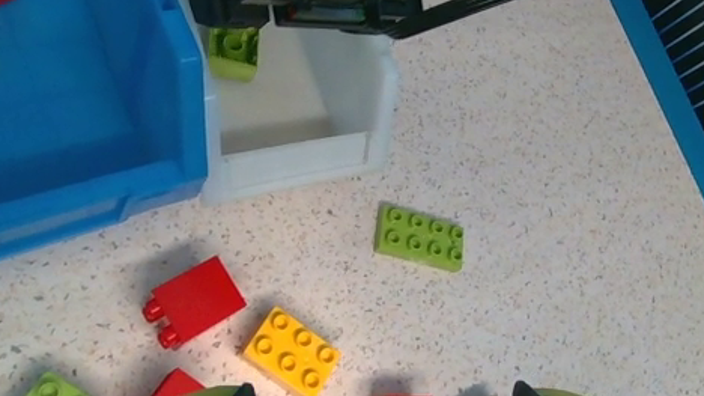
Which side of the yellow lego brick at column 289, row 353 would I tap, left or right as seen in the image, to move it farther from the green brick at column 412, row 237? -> right
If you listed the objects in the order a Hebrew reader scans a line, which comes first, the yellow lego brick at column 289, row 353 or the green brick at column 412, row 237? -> the green brick
